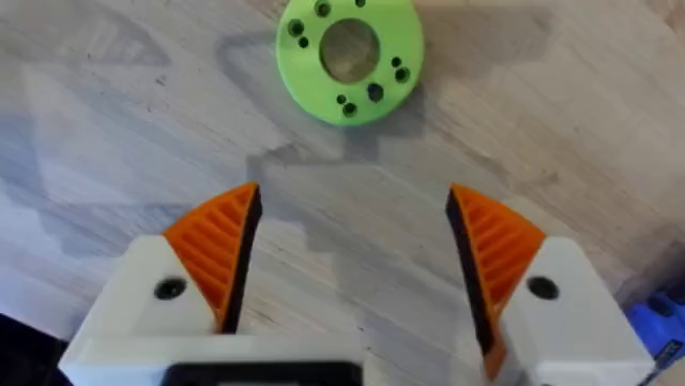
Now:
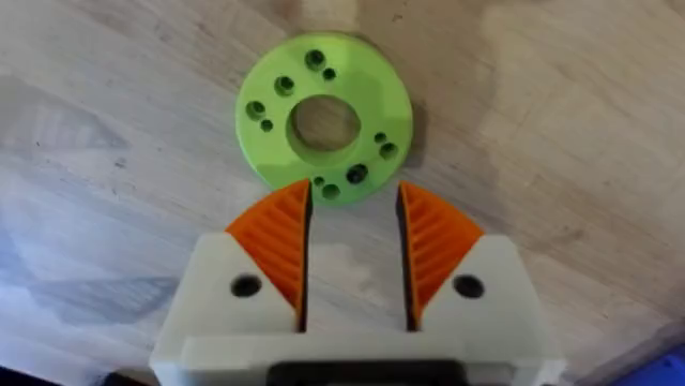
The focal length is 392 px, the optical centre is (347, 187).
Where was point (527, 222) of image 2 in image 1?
[511, 163]
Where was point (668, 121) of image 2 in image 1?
[622, 76]
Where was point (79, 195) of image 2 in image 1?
[115, 110]
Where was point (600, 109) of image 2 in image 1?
[570, 61]
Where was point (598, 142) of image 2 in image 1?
[569, 90]
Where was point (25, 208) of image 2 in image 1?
[58, 121]
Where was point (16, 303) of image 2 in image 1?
[21, 229]
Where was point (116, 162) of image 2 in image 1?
[157, 79]
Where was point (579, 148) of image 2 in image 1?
[554, 94]
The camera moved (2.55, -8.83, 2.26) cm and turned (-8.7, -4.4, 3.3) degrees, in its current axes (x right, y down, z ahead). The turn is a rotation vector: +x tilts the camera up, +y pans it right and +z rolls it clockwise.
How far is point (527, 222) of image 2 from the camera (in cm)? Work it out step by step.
Match in image 1: (511, 163)
Lens distortion: small
Without the rotation = (511, 163) rotated by (8.7, 4.4, -3.3) degrees = (549, 89)
Shift in y = 89 − 222 = -133 px
Pixels from centre = 89 − 187 = -98 px
Depth = (focal length × move down − pixels from centre × move ahead) ÷ shift = (392 × (-8.83) − (-98) × 2.26) ÷ (-133) = (-3461.36 − (-221.48)) ÷ (-133) = -3239.88 ÷ (-133) = 24.4 cm
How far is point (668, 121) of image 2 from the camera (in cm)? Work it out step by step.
Match in image 1: (622, 76)
Lens distortion: small
Without the rotation = (622, 76) rotated by (8.7, 4.4, -3.3) degrees = (680, -20)
Shift in y = -20 − 121 = -141 px
Pixels from centre = -20 − 187 = -207 px
Depth = (focal length × move down − pixels from centre × move ahead) ÷ shift = (392 × (-8.83) − (-207) × 2.26) ÷ (-141) = (-3461.36 − (-467.82)) ÷ (-141) = -2993.54 ÷ (-141) = 21.2 cm
